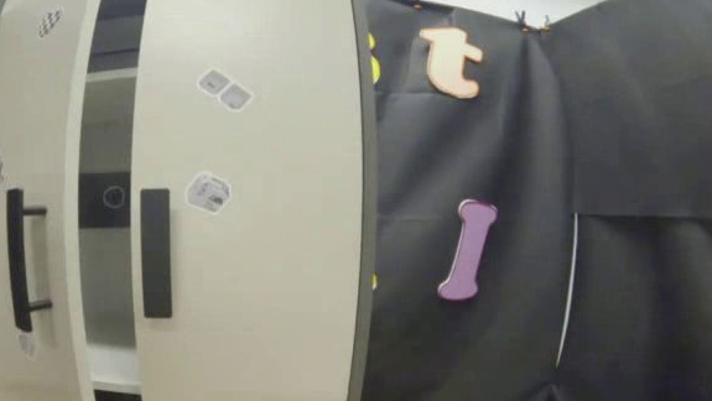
1. Say the depth of the surface at 139,87. (Unit: cm)
38.0
2. Quick check: how far is the surface at 356,72 from the surface at 253,92 (cm)?
12.4
3. what's the real distance the surface at 251,26 to the surface at 251,261
(Unit: cm)
31.4
4. How much farther from the viewer is the surface at 380,40 than the surface at 253,92 (cm)?
66.6
5. In the actual world, the surface at 396,344 is how far from the surface at 139,87 (cm)?
92.8
